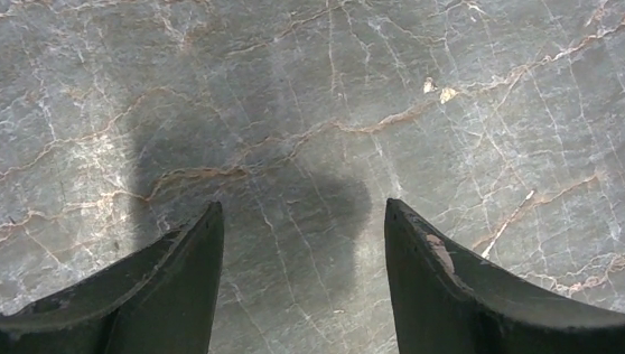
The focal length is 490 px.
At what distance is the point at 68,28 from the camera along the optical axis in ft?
0.448

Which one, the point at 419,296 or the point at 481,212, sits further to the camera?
the point at 481,212

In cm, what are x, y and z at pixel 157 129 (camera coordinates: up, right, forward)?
(1.4, -4.7, 14.6)

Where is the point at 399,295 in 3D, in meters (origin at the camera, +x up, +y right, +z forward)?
(-0.030, 0.022, 0.125)

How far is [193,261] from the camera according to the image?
0.358ft

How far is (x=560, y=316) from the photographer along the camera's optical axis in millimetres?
66

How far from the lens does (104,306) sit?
0.075 metres

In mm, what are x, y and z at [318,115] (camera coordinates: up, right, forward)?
(20, 2, 156)

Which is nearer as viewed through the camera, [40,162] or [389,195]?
[40,162]

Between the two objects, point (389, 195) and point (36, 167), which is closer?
point (36, 167)

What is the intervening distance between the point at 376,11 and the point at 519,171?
77 millimetres

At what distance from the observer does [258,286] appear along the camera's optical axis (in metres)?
0.159

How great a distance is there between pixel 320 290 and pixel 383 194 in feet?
0.126

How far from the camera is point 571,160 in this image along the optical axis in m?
0.179

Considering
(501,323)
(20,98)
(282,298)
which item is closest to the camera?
(501,323)

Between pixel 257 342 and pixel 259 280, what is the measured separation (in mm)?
21

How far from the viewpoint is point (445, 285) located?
85 millimetres

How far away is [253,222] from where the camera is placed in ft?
0.512

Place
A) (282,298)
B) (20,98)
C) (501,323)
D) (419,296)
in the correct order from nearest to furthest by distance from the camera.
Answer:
(501,323)
(419,296)
(20,98)
(282,298)

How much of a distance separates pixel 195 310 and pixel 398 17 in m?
0.109

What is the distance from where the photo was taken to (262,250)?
15.8 cm

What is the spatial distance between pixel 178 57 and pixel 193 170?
0.035m

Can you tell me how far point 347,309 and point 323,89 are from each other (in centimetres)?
7.5
